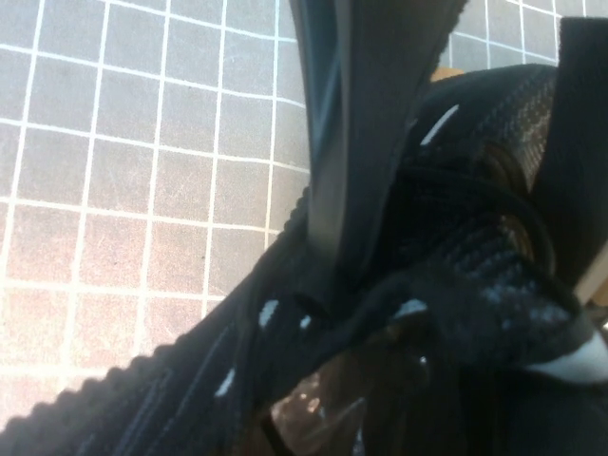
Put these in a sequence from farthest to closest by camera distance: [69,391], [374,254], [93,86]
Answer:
[93,86]
[69,391]
[374,254]

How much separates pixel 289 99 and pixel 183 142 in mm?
88

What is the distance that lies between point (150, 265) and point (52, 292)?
0.057 metres

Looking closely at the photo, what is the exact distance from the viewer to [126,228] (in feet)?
1.169

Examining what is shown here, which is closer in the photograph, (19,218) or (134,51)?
(19,218)

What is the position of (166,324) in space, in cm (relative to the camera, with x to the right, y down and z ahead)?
(-8.0, 5.6, 35.4)

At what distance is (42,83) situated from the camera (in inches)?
13.95

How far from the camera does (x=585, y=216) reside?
4.98 inches

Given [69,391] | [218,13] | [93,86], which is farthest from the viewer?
[218,13]

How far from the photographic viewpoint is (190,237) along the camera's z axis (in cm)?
37.0

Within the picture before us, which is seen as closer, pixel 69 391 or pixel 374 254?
pixel 374 254

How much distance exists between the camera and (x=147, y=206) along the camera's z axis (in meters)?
0.364

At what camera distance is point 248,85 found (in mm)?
407

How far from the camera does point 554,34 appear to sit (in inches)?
21.29

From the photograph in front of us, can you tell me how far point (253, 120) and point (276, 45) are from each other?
64 millimetres

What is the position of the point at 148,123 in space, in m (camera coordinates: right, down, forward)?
(-0.096, -0.073, 0.375)

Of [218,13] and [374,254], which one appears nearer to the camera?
[374,254]

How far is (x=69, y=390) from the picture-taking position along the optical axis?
327 mm

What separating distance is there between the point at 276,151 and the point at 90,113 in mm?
124

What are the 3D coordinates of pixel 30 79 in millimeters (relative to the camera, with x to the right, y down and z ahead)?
(-162, -95, 352)

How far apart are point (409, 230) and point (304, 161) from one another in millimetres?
303

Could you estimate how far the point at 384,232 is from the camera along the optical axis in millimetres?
113

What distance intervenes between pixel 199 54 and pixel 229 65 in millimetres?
22
